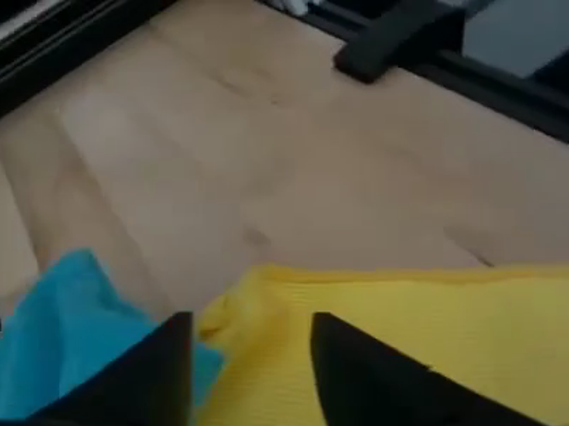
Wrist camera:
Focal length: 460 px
Compute the x-y correction (gripper frame, no approach) needed to point the gripper at the soft blue microfiber towel near (50, 357). Reply in plain English. Needs 72 millimetres left and 35 millimetres down to point at the soft blue microfiber towel near (50, 357).
Is the tool tip left of the yellow towel near (548, 336)? Yes.
How far does the hand need to go straight ahead to be even with the soft blue microfiber towel near (50, 357)? Reply in plain English. About 47 millimetres.
How far forward of the tool tip is the yellow towel near (548, 336), along the tool axis? Reply in plain English. Estimated 16 millimetres.
